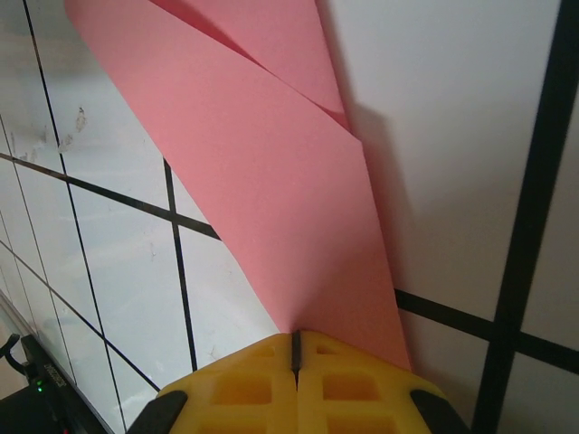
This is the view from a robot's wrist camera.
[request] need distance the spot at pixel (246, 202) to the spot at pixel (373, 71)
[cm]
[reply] 4.3 cm
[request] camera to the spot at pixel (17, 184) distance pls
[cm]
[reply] 25.5 cm
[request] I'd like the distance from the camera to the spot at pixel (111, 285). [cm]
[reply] 18.2 cm
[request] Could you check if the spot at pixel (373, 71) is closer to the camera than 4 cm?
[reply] nope
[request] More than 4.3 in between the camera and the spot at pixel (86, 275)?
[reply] yep
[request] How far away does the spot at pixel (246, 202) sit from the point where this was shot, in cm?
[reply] 9.0 cm
